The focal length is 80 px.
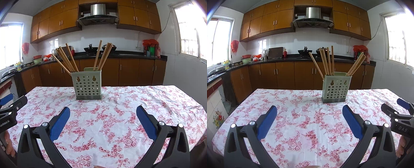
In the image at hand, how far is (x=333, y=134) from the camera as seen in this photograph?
210 mm

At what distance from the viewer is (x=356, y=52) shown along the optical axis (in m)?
1.76

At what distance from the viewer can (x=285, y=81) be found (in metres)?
1.56

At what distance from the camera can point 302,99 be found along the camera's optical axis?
413mm

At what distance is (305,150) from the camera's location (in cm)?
16.0

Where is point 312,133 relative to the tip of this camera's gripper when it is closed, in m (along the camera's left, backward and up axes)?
(-0.007, -0.087, -0.121)

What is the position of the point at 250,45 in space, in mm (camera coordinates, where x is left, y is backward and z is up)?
(1872, -1728, 1222)

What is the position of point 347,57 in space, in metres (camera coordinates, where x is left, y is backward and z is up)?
(-1.035, -1.932, 0.747)

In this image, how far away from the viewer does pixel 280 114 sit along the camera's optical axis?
0.954 ft

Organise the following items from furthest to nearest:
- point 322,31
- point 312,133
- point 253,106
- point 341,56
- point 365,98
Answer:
point 341,56 > point 322,31 > point 365,98 > point 253,106 > point 312,133

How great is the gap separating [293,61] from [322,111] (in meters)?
1.29

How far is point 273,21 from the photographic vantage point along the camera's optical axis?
1241mm

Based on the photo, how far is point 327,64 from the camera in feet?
0.95

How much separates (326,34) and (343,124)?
6.864 ft

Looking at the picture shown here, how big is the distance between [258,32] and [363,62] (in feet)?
8.77

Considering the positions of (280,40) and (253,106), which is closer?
(253,106)

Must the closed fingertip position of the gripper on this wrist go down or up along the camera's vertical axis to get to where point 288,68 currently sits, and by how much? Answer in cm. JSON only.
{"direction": "up", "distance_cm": 35.0}

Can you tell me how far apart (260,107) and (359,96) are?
571mm

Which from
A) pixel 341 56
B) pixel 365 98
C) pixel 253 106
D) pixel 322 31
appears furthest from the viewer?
pixel 341 56

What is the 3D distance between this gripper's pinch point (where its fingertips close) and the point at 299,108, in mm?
226

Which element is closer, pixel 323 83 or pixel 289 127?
pixel 289 127

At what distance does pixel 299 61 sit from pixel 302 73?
22.5 cm

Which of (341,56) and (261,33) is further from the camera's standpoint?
(341,56)

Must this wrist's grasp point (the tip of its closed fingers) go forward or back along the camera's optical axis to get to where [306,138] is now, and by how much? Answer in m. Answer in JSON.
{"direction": "forward", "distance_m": 0.069}

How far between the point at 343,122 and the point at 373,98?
1.084 ft

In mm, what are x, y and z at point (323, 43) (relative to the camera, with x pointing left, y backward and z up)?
(-343, -1828, 1028)

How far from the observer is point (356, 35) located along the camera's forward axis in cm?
146.8
